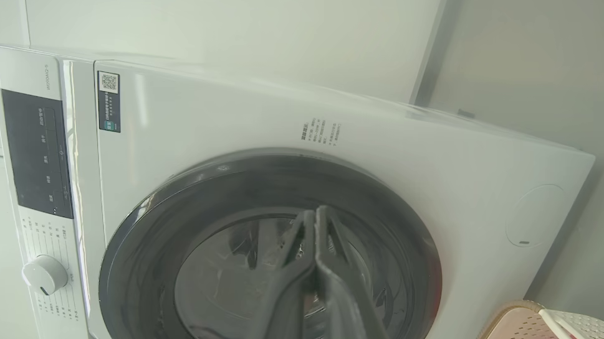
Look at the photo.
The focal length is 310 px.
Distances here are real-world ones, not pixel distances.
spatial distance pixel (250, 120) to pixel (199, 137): 2 inches
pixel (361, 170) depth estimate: 14 inches
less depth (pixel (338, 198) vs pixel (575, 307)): Pixel (338, 198)
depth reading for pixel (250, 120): 13 inches
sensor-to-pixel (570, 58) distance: 19 inches
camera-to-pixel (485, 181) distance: 16 inches
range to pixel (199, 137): 13 inches
